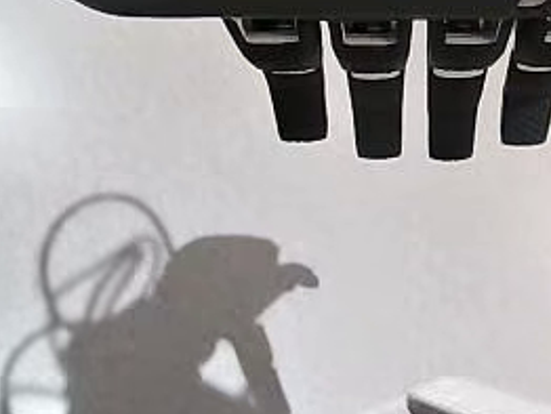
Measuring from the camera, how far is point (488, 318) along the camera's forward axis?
652 millimetres

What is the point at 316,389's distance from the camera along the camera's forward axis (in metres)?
0.608

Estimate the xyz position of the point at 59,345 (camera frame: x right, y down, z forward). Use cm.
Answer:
(-16.3, 10.9, 58.5)

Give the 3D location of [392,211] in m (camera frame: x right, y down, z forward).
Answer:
(0.114, 0.005, 0.664)

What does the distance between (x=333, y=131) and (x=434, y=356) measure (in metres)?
0.239

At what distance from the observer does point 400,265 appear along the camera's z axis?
651 millimetres

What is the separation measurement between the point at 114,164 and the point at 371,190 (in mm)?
231

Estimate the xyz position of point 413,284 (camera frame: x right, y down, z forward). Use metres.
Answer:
(0.132, 0.076, 0.648)

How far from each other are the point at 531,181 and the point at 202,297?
1.174 ft

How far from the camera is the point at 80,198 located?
61.8 centimetres

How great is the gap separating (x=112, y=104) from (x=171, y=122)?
51 mm

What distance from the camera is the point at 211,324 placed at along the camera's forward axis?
60.8 centimetres

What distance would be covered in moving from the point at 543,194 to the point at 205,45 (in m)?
0.378

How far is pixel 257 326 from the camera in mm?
614

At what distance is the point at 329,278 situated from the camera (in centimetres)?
63.6

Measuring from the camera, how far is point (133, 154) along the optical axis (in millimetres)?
635

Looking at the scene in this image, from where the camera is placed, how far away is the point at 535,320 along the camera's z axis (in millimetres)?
659

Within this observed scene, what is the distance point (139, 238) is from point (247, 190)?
100mm
